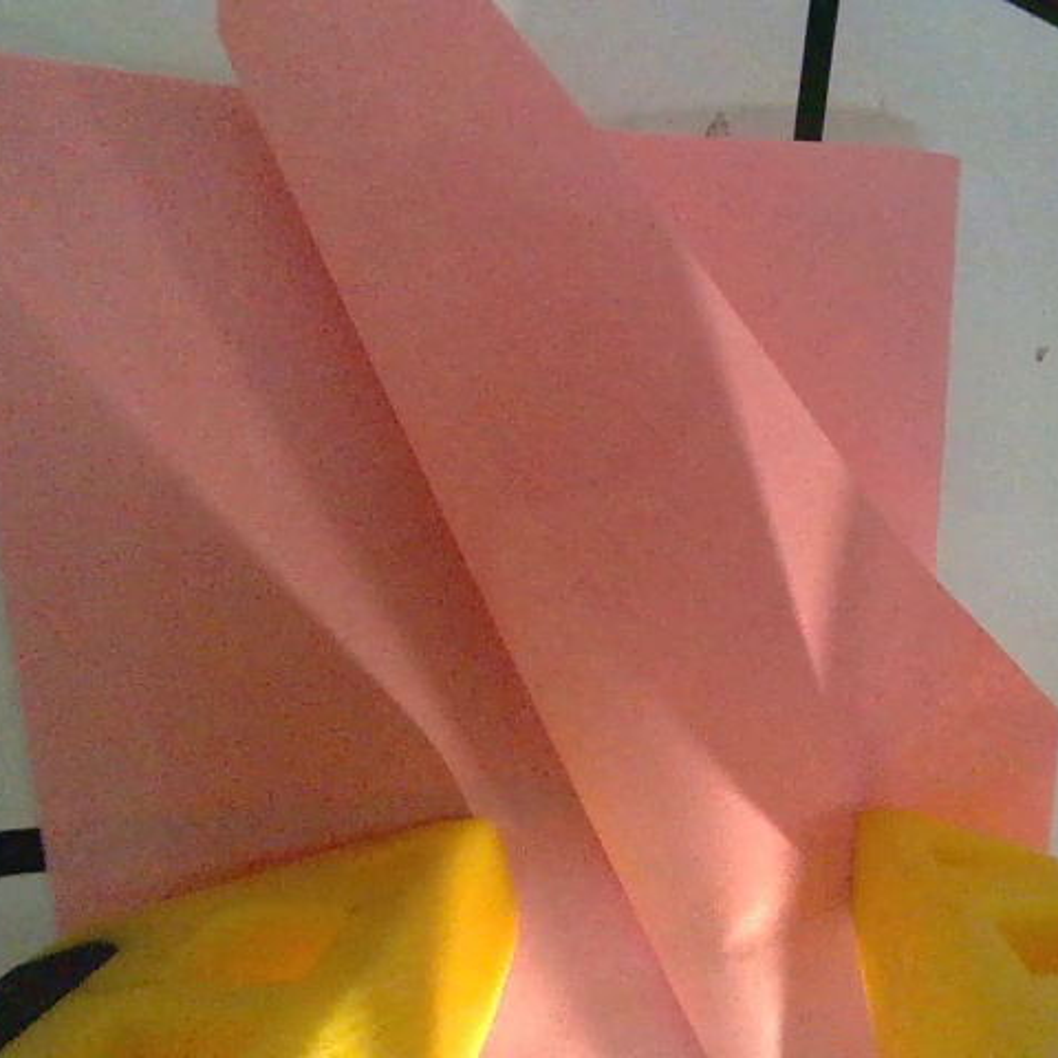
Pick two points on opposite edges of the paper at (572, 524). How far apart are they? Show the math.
Actual size ≈ 9.8 cm
Opposite edges: (12, 613), (937, 467)
Size in pixels = √((937 - 12)² + (613 - 467)²) = 936 px
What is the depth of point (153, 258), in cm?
6.9
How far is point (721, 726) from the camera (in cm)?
9.1
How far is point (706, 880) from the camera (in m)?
0.094
